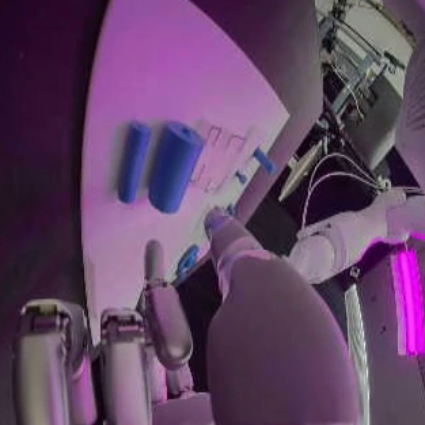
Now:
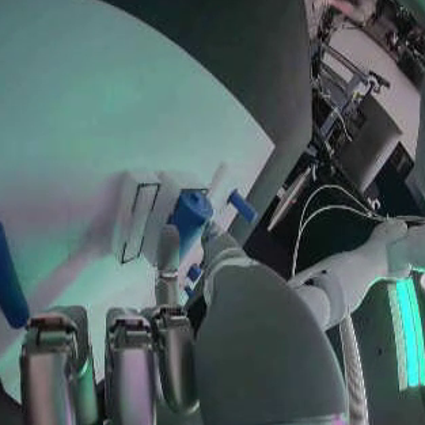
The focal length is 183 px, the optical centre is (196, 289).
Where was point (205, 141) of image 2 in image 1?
[244, 106]
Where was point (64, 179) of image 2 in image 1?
[174, 111]
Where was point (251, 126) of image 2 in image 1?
[273, 98]
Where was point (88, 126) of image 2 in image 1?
[192, 85]
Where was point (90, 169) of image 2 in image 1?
[187, 109]
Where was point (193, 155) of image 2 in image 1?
[236, 114]
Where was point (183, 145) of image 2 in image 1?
[232, 107]
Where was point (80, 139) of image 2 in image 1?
[187, 90]
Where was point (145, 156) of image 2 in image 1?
[213, 110]
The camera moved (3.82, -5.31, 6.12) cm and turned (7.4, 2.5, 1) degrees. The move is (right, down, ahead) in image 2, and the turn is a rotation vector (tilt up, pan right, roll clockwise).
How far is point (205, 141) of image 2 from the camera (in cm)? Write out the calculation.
In image 1: (244, 106)
Lens distortion: too large to triangulate
Estimated depth ≈ 12.9 cm
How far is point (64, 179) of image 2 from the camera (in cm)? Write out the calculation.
In image 1: (174, 111)
Lens distortion: too large to triangulate
Estimated depth ≈ 6.7 cm
